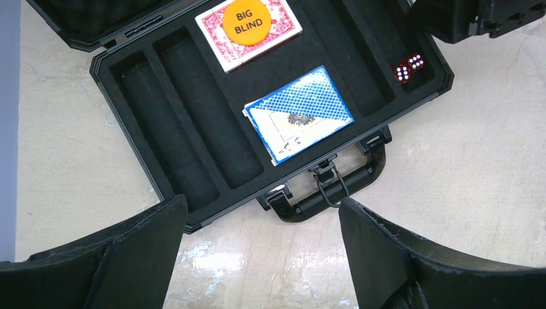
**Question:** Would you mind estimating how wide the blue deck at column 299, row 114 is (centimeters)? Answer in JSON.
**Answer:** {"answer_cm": 6.5}

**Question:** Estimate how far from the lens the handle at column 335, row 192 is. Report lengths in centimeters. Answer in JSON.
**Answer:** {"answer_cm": 31.8}

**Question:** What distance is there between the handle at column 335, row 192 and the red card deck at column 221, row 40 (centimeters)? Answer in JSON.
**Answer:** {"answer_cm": 20.4}

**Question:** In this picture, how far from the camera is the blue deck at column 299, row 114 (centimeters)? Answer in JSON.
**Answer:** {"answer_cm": 27.8}

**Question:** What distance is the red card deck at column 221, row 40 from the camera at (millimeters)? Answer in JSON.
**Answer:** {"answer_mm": 281}

